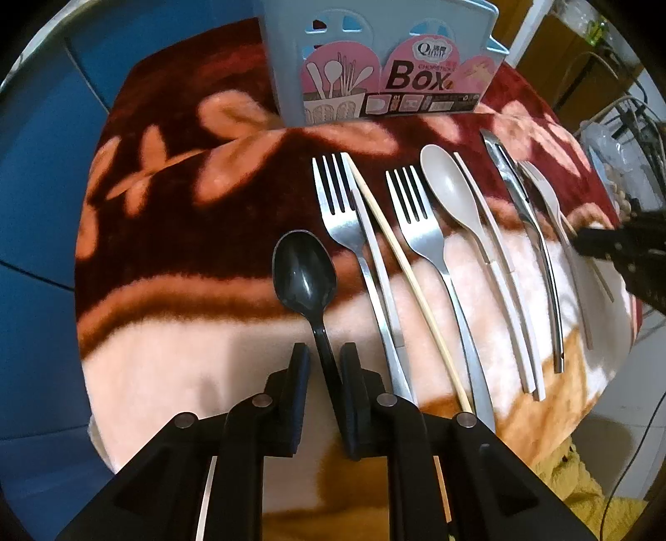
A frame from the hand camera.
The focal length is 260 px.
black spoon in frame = YES.
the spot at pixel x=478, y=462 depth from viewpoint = 46 mm.
